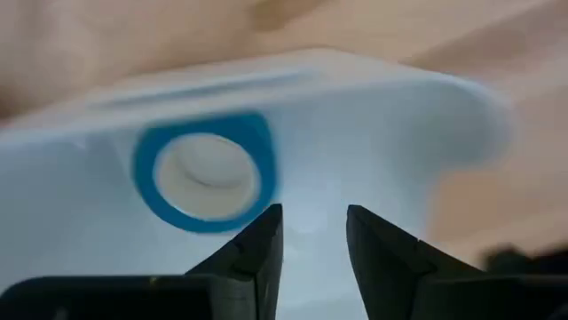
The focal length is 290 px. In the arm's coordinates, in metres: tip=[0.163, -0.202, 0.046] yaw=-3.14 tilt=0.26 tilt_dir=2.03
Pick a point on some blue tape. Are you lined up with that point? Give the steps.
Blue tape: pixel (243, 128)
Going straight down, the gripper lands at: (295, 149)
Offset right in the picture ≈ -0.026 m
Offset up in the picture ≈ 0.013 m
Picture right, in the arm's axes = (cos(yaw), sin(yaw)) = (cos(-3.14), sin(-3.14)) = (-1.000, -0.002)
Picture up, in the arm's axes = (-sin(yaw), cos(yaw)) = (0.002, -1.000)
Move = offset right × picture right + offset up × picture up = -0.026 × (-1.000, -0.002) + 0.013 × (0.002, -1.000) = (0.026, -0.013) m
New position = tip + move = (0.163, -0.202) + (0.026, -0.013) = (0.189, -0.215) m
Length of the move = √(0.026² + (-0.013)²) = 0.029 m
Lined up (within 0.02 m)? 0.029 ≥ 0.02, so no
